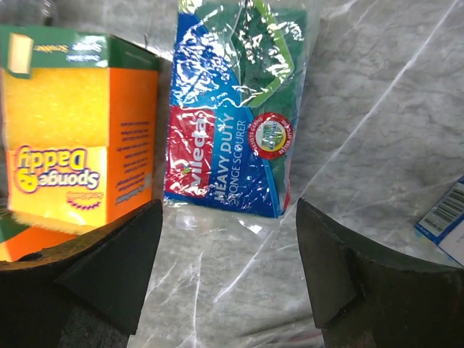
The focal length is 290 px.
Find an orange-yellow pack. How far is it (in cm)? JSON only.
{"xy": [80, 90], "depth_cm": 16.1}
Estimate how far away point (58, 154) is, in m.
0.171
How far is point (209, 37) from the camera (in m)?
0.149
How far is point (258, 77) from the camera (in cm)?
15.0
